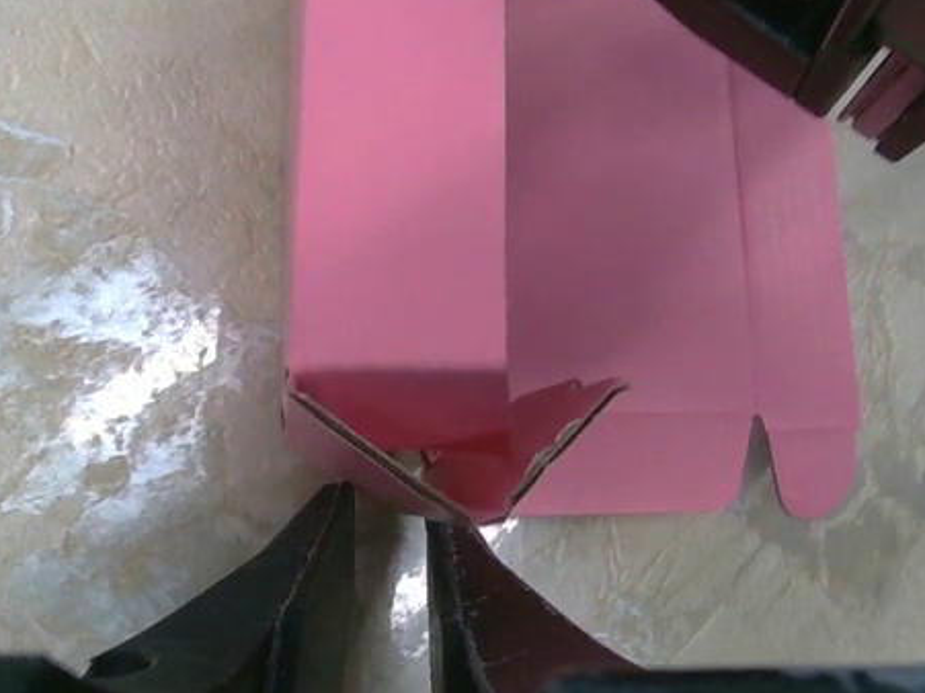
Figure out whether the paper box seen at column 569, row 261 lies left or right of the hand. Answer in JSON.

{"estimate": "right"}

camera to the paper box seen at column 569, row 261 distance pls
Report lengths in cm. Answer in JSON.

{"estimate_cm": 18}

